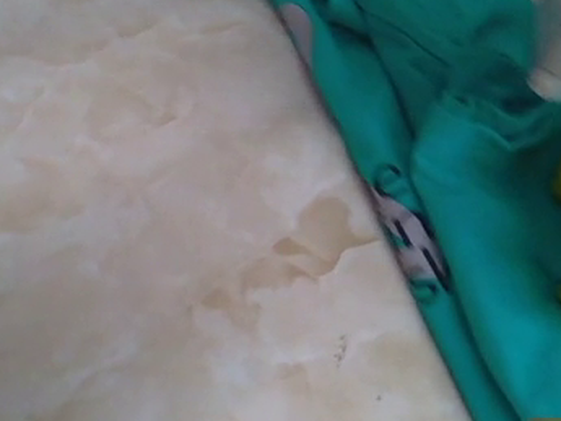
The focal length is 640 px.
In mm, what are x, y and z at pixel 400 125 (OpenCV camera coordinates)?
(50, -36, 281)

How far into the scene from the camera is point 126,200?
0.230 meters

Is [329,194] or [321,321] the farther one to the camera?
[329,194]

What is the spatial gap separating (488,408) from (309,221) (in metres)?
0.093

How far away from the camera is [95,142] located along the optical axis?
9.30 inches

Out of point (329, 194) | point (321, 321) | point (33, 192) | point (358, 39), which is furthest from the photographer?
point (358, 39)

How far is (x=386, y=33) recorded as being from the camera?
0.968 ft

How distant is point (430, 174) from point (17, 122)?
157 millimetres

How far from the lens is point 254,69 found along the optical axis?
0.921ft

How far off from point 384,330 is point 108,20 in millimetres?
168

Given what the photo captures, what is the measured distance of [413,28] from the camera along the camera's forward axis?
0.985 feet

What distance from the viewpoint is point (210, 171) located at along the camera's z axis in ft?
0.818

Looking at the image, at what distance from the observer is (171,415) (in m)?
0.203

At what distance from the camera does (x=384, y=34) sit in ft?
0.967

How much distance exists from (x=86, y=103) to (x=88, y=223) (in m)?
0.052

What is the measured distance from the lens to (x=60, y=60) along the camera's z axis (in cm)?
24.6

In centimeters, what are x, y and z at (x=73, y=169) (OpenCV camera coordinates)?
(-7.6, -1.5, 22.8)

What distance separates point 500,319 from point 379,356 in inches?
1.78

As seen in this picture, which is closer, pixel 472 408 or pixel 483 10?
pixel 472 408

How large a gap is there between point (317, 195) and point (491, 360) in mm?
87

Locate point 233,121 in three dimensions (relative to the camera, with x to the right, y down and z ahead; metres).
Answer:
(-0.020, -0.037, 0.264)

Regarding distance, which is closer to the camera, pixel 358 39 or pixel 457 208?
pixel 457 208

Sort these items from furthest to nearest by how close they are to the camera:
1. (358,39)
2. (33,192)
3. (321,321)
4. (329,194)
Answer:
(358,39), (329,194), (321,321), (33,192)
